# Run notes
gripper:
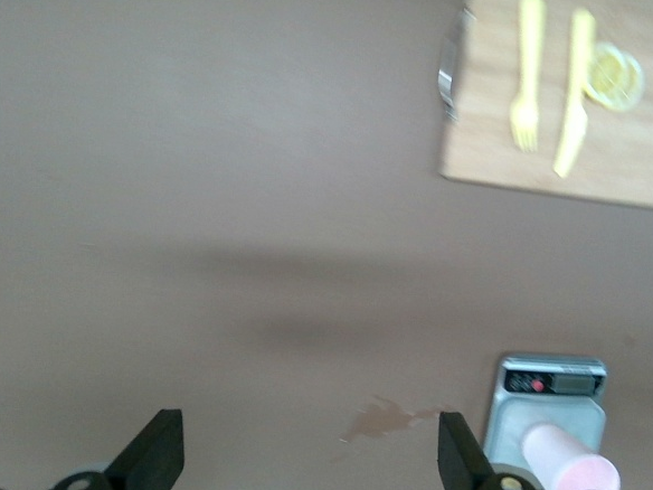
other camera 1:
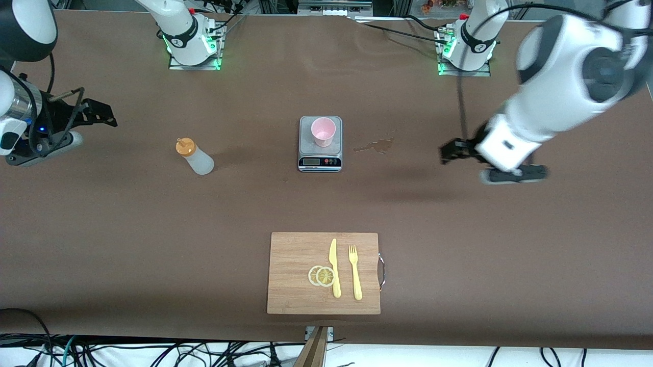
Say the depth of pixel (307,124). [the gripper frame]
18.3 in
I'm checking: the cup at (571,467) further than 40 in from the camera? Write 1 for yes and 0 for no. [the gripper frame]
0
